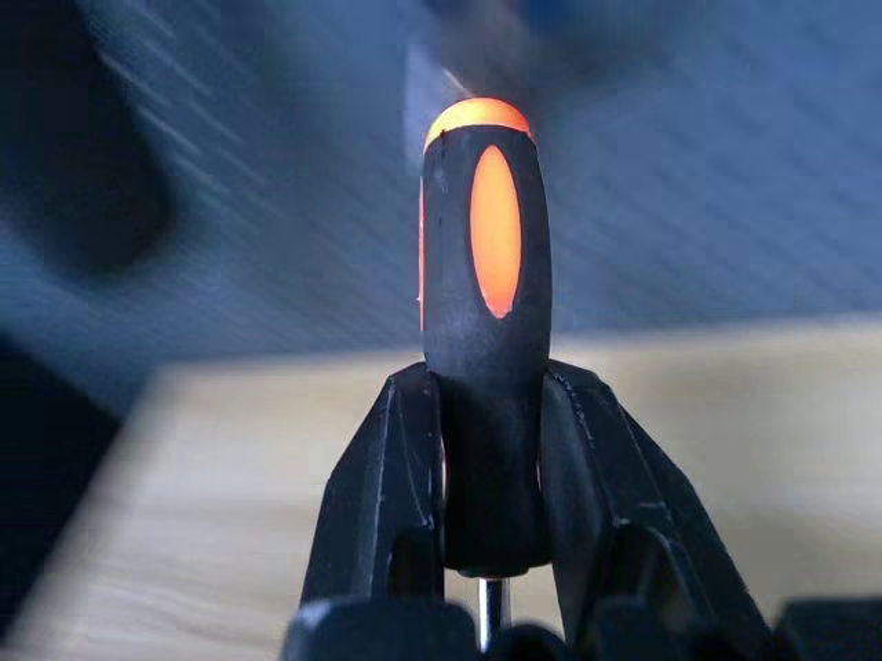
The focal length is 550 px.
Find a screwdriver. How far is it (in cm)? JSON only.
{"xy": [485, 247], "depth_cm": 9.3}
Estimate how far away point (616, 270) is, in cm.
27.8
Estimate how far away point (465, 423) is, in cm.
8.9
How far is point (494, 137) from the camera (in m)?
0.096
